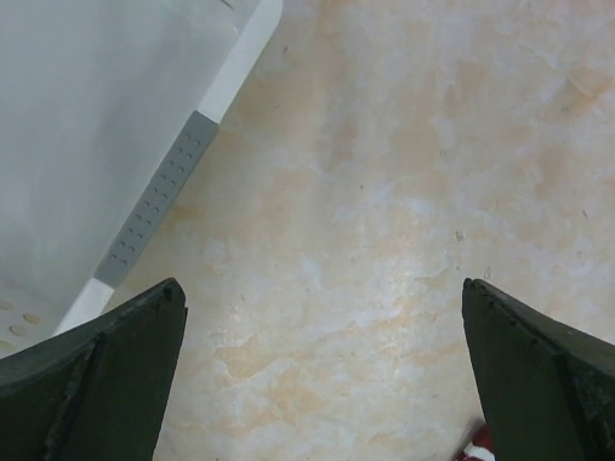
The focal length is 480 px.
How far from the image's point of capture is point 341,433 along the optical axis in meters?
0.35

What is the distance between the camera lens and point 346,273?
33.4 centimetres

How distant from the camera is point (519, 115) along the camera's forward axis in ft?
1.10

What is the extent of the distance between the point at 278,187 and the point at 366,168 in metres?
0.06

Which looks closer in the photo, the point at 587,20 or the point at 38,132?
the point at 38,132

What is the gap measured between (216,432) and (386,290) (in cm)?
15.8

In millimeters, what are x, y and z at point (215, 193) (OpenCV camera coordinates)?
(-60, -24, 312)

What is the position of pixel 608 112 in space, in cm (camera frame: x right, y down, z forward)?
(22.6, -8.9, 34.7)

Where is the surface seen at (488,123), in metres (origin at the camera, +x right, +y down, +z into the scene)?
(0.129, -0.077, 0.333)

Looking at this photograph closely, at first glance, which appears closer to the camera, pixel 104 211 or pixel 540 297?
pixel 104 211

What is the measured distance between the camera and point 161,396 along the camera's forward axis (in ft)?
0.42

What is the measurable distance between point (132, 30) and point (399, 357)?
0.28 meters

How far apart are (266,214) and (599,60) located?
0.883 feet

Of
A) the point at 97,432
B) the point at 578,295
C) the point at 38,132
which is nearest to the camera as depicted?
the point at 97,432

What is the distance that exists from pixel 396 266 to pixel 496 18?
186mm

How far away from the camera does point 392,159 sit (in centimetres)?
32.7

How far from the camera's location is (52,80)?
0.29 metres

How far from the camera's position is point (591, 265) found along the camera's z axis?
0.36 metres

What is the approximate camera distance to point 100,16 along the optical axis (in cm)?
28.6

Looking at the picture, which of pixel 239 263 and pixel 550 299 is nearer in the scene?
pixel 239 263

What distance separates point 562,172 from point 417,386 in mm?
194

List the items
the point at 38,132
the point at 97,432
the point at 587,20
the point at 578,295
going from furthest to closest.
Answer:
the point at 578,295, the point at 587,20, the point at 38,132, the point at 97,432

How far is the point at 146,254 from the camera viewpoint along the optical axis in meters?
0.31
